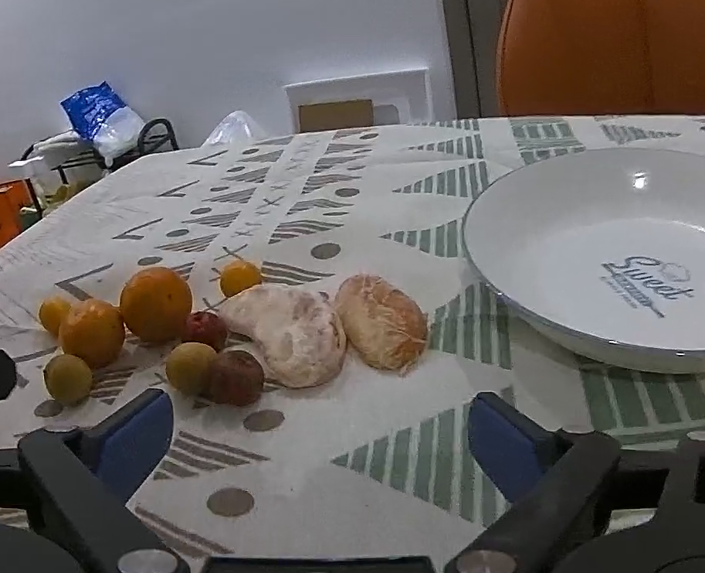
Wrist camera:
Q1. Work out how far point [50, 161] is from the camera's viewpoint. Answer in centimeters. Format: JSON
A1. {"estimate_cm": 192.3}

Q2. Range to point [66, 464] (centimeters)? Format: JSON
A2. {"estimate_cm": 7.6}

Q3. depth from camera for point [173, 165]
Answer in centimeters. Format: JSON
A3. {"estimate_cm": 60.3}

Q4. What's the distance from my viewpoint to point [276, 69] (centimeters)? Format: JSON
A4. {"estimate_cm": 177.7}

